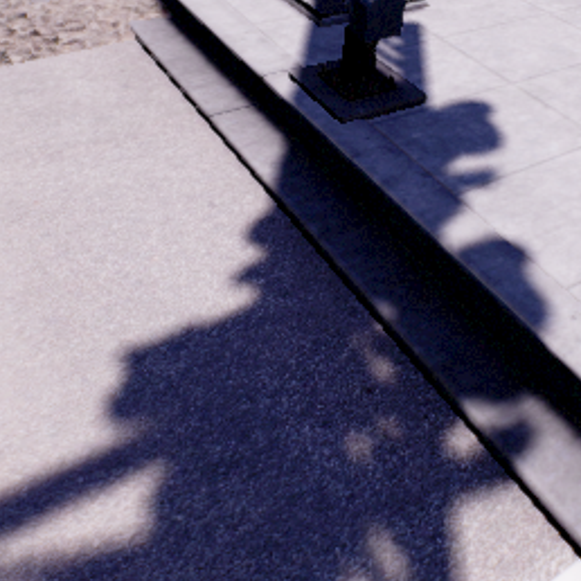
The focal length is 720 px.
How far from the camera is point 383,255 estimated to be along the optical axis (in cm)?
387

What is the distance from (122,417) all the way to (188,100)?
8.47 feet

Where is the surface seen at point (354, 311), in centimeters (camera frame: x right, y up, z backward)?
(33, -7, -368)

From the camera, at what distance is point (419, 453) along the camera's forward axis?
3154mm

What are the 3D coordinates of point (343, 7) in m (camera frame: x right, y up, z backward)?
(0.43, 2.29, -5.48)

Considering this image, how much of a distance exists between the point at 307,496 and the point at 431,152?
7.03 ft

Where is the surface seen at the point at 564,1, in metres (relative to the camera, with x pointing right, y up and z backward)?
(2.52, 2.64, -6.05)

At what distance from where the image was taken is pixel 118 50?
18.2 ft

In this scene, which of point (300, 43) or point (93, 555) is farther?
point (300, 43)

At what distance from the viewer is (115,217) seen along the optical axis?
163 inches

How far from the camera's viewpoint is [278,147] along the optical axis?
14.9ft

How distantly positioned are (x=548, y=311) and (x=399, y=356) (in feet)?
2.34

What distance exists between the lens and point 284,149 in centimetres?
453

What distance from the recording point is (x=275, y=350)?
351cm

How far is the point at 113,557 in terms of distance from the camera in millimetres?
2857

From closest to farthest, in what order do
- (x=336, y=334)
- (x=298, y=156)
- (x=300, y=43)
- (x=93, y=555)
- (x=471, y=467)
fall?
(x=93, y=555)
(x=471, y=467)
(x=336, y=334)
(x=298, y=156)
(x=300, y=43)

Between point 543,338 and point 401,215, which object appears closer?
point 543,338

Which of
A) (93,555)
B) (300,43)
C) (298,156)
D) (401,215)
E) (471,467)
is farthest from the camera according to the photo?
(300,43)

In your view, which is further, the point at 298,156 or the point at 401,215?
the point at 298,156

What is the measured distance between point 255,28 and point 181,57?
62 cm

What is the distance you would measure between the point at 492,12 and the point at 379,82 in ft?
6.30

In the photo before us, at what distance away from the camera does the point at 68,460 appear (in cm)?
311

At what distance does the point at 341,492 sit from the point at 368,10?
8.55 ft
